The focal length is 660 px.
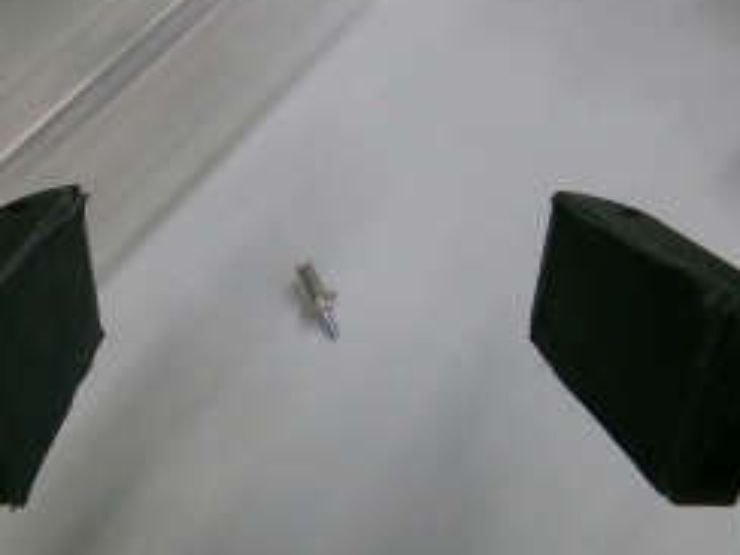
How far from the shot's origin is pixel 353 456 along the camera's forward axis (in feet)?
0.500

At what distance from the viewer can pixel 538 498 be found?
16.3cm

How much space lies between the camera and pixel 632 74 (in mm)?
207

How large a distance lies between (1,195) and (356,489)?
107 millimetres

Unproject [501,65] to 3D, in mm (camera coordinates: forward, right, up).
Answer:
(194, 36, 60)

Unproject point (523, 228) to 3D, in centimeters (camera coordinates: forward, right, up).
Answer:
(18.2, 3.9, 1.3)

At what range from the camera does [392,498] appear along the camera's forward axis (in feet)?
0.500

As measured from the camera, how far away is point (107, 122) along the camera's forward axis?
6.13 inches

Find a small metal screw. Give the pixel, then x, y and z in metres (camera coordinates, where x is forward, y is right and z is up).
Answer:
(316,298), at (0.158, -0.013, -0.005)

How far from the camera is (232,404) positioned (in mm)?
147

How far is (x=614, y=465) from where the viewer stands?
17.1 centimetres

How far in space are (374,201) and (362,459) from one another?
0.064m

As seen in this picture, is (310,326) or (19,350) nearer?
(19,350)

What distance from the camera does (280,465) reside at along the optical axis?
0.147 m

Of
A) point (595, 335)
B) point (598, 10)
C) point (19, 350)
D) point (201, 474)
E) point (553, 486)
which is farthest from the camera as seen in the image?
point (598, 10)

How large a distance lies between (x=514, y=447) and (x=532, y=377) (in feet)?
0.060

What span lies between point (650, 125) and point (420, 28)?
0.073 meters

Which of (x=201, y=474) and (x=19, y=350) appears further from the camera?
(x=201, y=474)
